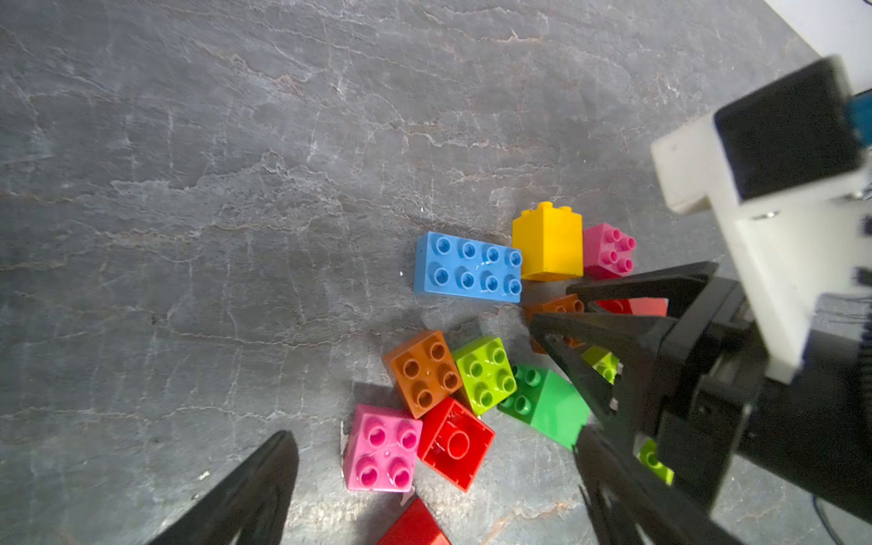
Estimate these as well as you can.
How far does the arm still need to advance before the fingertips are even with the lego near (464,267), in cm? The lego near (464,267) is 9.4 cm ahead.
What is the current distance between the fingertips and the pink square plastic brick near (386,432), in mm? I estimate 57 mm.
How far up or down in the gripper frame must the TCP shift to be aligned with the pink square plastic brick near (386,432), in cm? The gripper should go 3.9 cm down.
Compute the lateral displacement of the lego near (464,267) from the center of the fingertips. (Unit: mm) Maybe 18 mm to the right.
